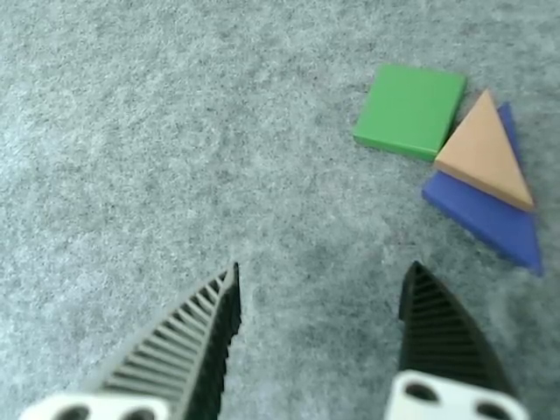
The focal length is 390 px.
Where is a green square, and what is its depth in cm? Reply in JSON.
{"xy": [411, 105], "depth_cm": 16.3}
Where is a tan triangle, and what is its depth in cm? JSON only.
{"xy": [477, 157], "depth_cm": 14.2}
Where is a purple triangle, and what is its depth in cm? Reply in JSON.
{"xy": [499, 223], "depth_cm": 13.9}
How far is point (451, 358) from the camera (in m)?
0.081
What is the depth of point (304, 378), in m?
0.146
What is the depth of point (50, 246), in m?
0.205
